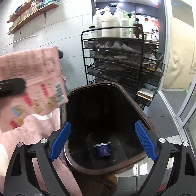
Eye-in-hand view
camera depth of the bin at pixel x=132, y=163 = 0.13 m.
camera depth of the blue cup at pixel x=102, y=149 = 0.38 m.
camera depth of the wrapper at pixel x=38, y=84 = 0.10 m.
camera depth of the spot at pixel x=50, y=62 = 0.12 m.
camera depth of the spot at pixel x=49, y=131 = 0.17 m.
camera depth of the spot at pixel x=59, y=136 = 0.08 m.
